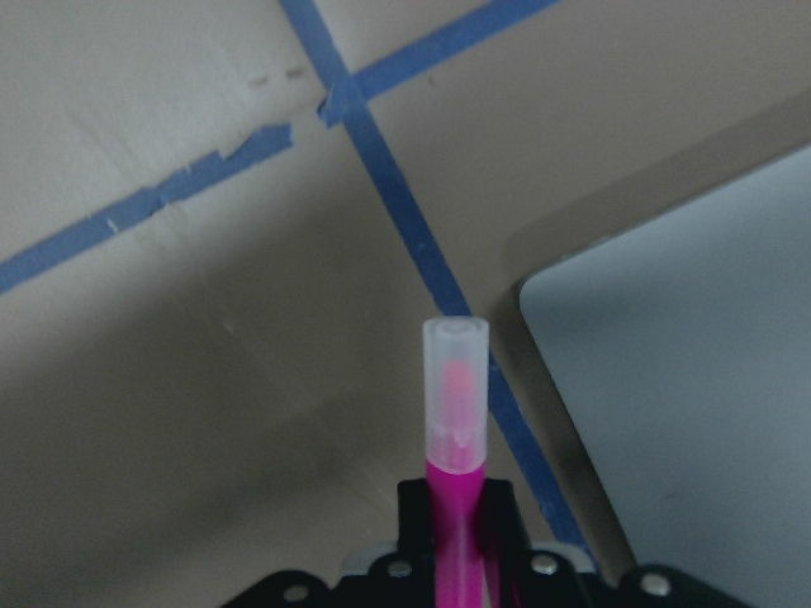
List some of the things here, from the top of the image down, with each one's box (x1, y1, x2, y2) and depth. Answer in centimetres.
blue tape: [281, 0, 588, 550], 19.9 cm
blue tape: [319, 0, 558, 125], 19.0 cm
blue tape: [0, 124, 293, 294], 19.7 cm

